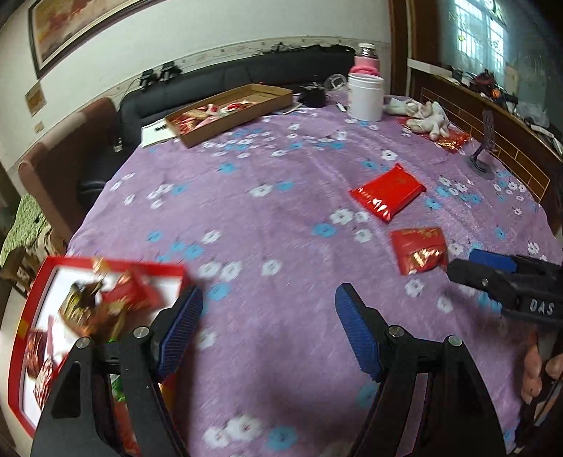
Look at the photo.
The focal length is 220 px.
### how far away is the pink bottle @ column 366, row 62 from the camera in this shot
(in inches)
16.6 in

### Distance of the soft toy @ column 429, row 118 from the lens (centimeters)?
39.9 cm

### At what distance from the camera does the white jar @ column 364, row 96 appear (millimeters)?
400 mm

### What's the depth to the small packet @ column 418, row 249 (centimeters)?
19.6 cm

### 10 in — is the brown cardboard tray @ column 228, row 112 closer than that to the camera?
no

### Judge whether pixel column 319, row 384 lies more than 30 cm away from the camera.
no

